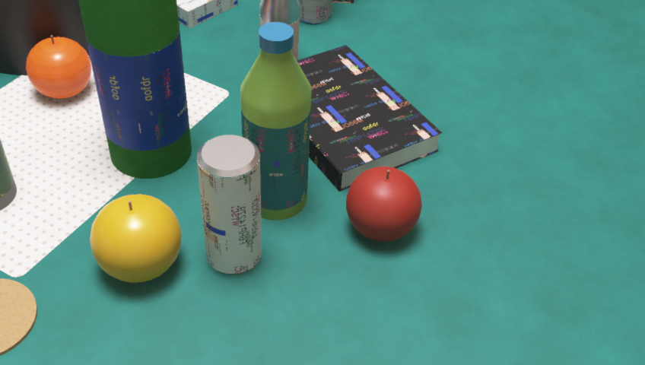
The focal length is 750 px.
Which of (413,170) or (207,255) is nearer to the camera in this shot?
(207,255)

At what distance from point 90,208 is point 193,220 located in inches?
4.16

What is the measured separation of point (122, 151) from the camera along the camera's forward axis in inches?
30.65

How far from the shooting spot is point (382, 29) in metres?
1.030

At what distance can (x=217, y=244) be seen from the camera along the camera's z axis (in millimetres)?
681

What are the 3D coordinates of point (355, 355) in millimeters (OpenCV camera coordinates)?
(29, 150, 654)

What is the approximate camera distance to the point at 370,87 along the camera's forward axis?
0.887 metres

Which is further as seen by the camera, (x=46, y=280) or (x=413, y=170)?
(x=413, y=170)

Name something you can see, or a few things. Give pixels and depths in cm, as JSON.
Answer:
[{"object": "bottle", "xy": [278, 122], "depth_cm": 67.6}, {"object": "book", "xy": [360, 119], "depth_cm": 84.4}]

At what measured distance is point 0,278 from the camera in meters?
0.692

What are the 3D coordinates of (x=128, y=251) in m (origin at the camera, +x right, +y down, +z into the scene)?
(-0.168, 0.059, 0.651)

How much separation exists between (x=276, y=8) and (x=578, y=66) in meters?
0.408

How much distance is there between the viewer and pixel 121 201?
0.674 m

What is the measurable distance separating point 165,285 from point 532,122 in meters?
0.473

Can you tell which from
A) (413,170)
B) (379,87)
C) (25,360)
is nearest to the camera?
(25,360)

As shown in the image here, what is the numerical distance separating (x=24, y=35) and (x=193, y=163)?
263 mm

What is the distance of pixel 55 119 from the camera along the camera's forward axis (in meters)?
0.862

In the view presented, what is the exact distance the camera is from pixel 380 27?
103.3cm
